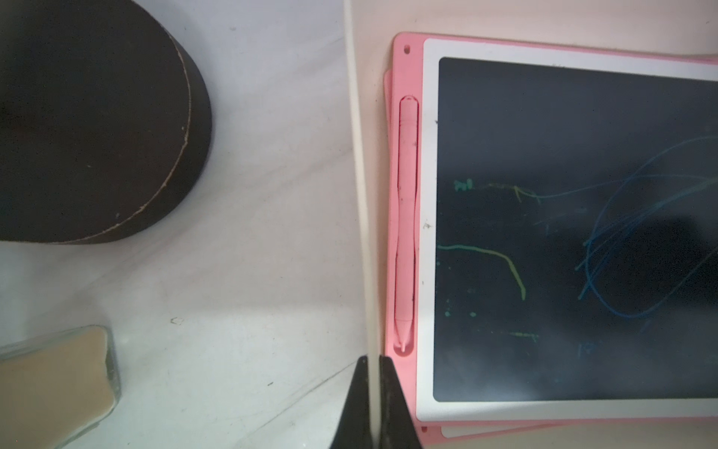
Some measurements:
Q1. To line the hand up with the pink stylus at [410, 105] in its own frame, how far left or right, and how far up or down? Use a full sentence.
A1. Aligning the claw with the pink stylus at [410, 105] in the tool frame takes 2.0 centimeters right and 8.1 centimeters up.

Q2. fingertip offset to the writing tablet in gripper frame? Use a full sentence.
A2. Measured from the fingertips in the gripper frame, the writing tablet lies 9.9 centimeters right, 3.1 centimeters up and 5.2 centimeters forward.

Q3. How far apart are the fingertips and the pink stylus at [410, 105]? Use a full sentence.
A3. The straight-line distance between the gripper tips and the pink stylus is 11.2 centimeters.

